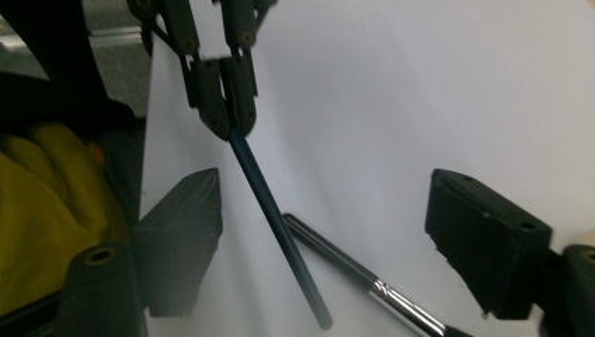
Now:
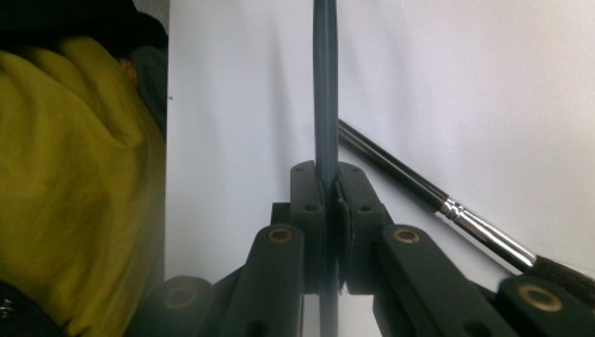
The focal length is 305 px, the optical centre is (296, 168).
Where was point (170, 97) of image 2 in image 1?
[144, 192]
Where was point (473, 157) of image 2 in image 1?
[396, 243]
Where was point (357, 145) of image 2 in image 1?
[304, 236]
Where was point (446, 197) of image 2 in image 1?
[376, 278]
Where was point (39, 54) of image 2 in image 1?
[8, 140]
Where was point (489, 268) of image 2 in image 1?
out of view
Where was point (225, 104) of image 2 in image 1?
hidden
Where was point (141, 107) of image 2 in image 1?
[106, 191]
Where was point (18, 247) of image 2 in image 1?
out of view
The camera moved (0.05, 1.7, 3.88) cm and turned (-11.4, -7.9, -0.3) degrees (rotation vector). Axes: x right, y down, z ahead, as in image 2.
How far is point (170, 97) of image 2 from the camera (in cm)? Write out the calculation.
In image 1: (144, 192)
Lens distortion: small
With the camera's turn undone = (144, 192) rotated by (11.4, 7.9, 0.3) degrees = (193, 131)
Disparity in y = 131 − 97 = 34 px
Pixels from centre = 131 − 168 = -37 px
Depth = (focal length × move down − pixels from centre × move ahead) / disparity = (305 × 1.7 − (-37) × 3.88) / 34 = (518.5 − (-143.56)) / 34 = 662.06 / 34 = 19.5 cm
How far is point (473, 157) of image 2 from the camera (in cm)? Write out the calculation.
In image 1: (396, 243)
Lens distortion: small
With the camera's turn undone = (396, 243) rotated by (11.4, 7.9, 0.3) degrees = (441, 184)
Disparity in x = 441 − 473 = -32 px
Pixels from centre = 441 − 296 = 145 px
Depth = (focal length × move right − pixels from centre × move ahead) / disparity = (305 × 0.05 − 145 × 3.88) / (-32) = (15.25 − 562.6) / (-32) = -547.35 / (-32) = 17.1 cm
